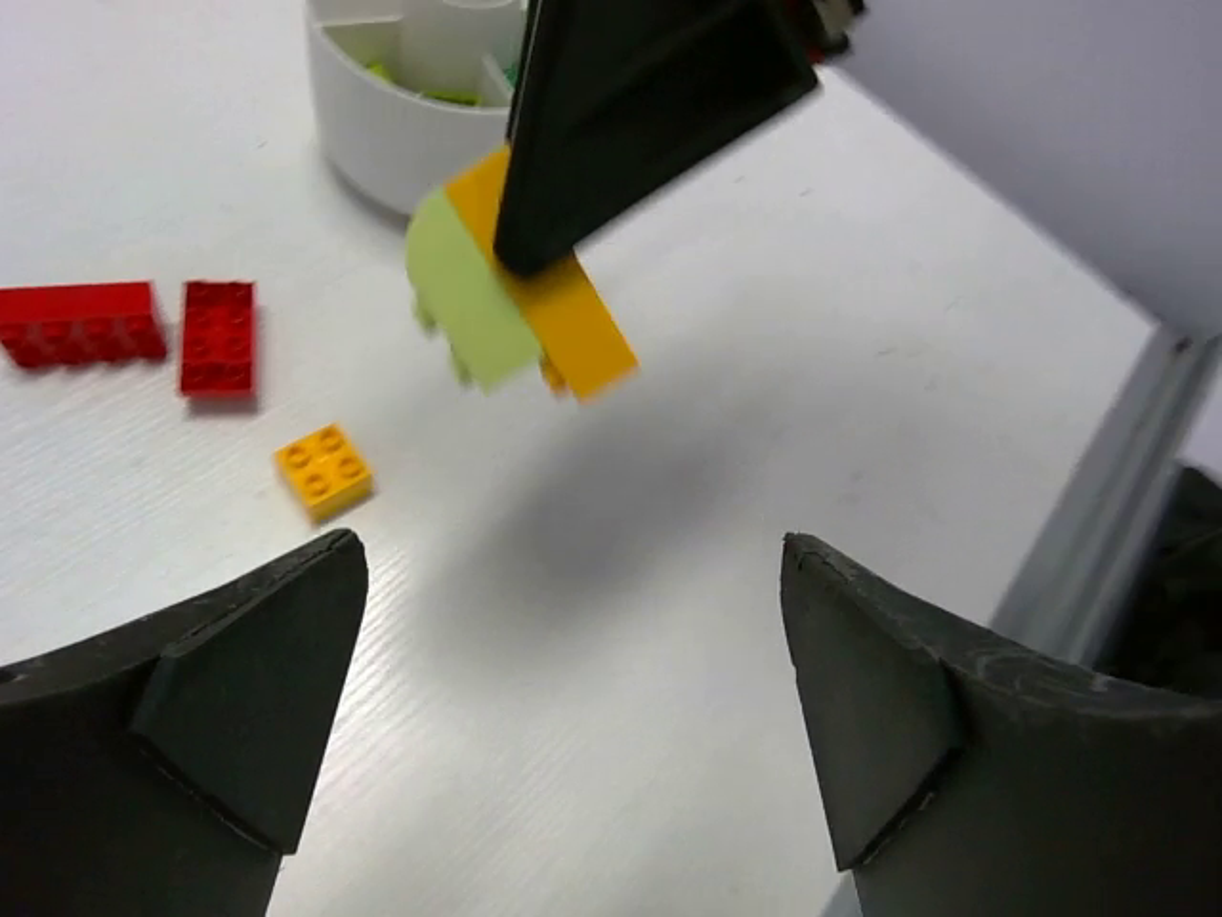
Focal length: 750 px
Query: Down or up in the picture: which way must the yellow-orange lego at pixel 329,476 go to end up at the small red lego at pixel 218,310?
Result: up
Query: In this image, would the yellow-orange lego at pixel 329,476 be right or left of the long red lego at pixel 86,323?
Result: right
Query: On screen, must the long red lego at pixel 86,323 move down or up to reach the yellow-orange lego at pixel 329,476?
Result: down
